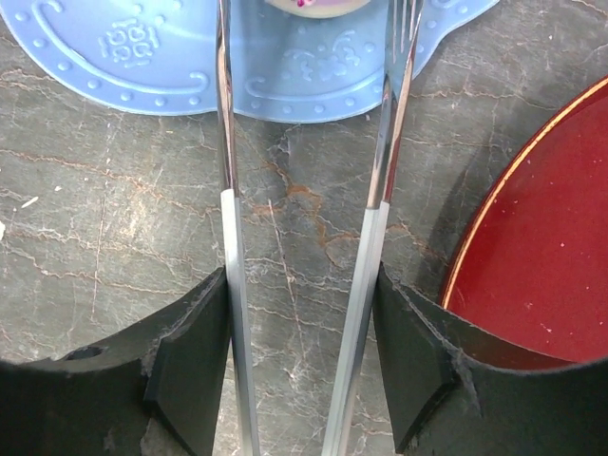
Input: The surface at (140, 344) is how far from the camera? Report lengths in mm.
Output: Roughly 80 millimeters
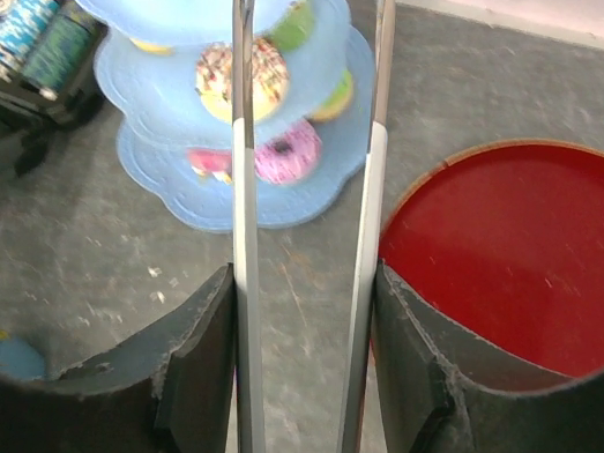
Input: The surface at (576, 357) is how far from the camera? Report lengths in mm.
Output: Roughly 412 millimeters
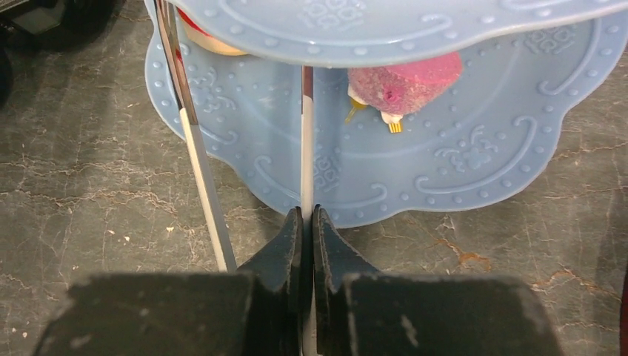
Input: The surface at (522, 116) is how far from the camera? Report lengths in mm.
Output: Roughly 166 millimeters
